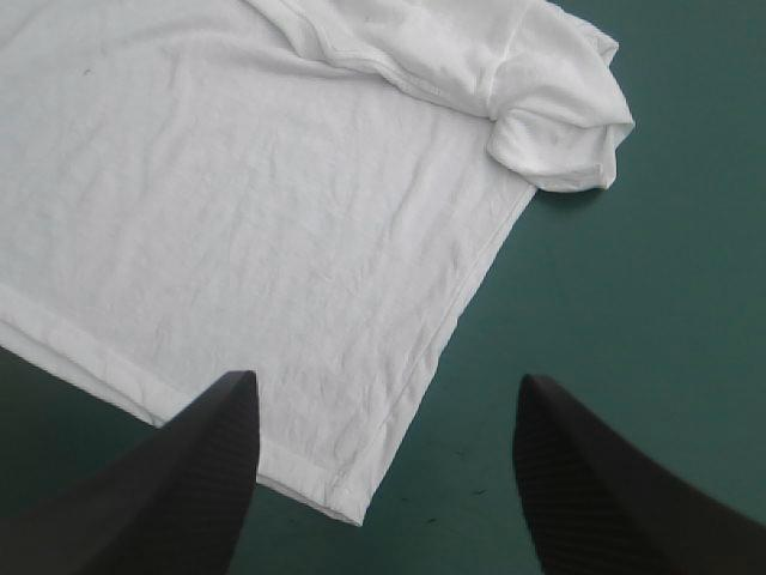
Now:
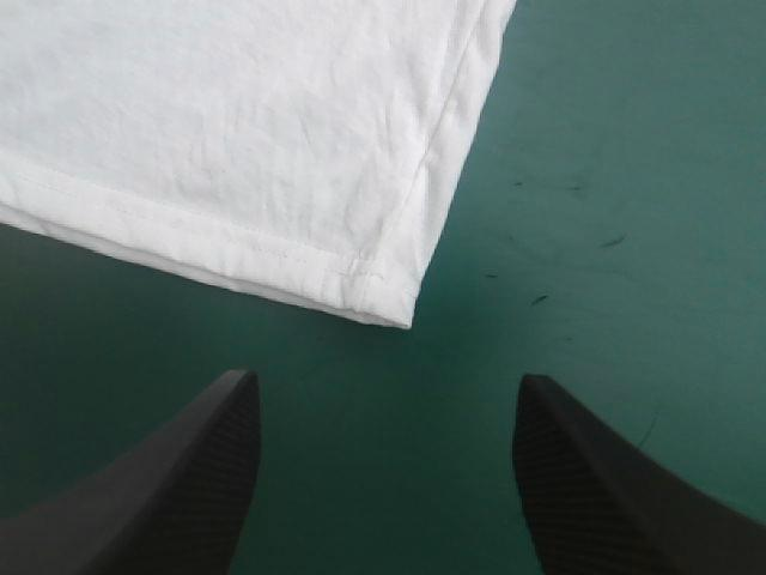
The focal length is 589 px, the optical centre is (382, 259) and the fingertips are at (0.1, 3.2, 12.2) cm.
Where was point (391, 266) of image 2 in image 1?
[357, 484]
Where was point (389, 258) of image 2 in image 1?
[356, 478]
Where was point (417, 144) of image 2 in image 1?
[383, 410]
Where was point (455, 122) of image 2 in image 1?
[407, 402]
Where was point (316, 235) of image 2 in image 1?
[315, 455]
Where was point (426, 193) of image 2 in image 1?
[384, 441]
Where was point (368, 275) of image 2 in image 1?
[342, 487]
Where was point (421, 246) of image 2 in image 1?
[376, 474]
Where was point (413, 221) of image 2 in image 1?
[374, 457]
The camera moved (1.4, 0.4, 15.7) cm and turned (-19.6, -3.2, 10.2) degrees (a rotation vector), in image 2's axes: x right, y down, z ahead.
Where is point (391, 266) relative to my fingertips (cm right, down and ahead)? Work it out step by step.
In image 1: (357, 484)
Lens distortion: small, but the parallax is too slight for a reliable depth
Depth by eye ≈ 20.5 cm
Right of the camera = (x - centre x) · depth / focal length = (391 - 382) · 20.5 / 589 = 0.3 cm
Down from the camera = (y - centre y) · depth / focal length = (266 - 259) · 20.5 / 589 = 0.2 cm
Offset = (right, down, depth) - fingertips = (0.3, 0.2, 20.5) - (0.1, 3.2, 12.2) = (0.2, -3.0, 8.3) cm
Would closing now pinch that exact spot? no
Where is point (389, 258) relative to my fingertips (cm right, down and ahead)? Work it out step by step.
In image 1: (356, 478)
Lens distortion: small
Corrected for the turn = (356, 478) rotated by (19.6, 3.2, -10.2) degrees = (409, 266)
Shift in x = 409 - 389 = 20 px
Pixels from centre = 409 - 382 = 27 px
Depth = (focal length · move right - pixels from centre · move ahead) / shift = (589 · 1.4 - 27 · 15.7) / 20 = (824.6 - 423.9) / 20 = 400.7 / 20 = 20.0 cm
Right of the camera = (x - centre x) · depth / focal length = (389 - 382) · 20.0 / 589 = 0.2 cm
Down from the camera = (y - centre y) · depth / focal length = (258 - 259) · 20.0 / 589 = 0.0 cm
Offset = (right, down, depth) - fingertips = (0.2, 0.0, 20.0) - (0.1, 3.2, 12.2) = (0.1, -3.2, 7.8) cm
Would closing now pinch that exact spot? no
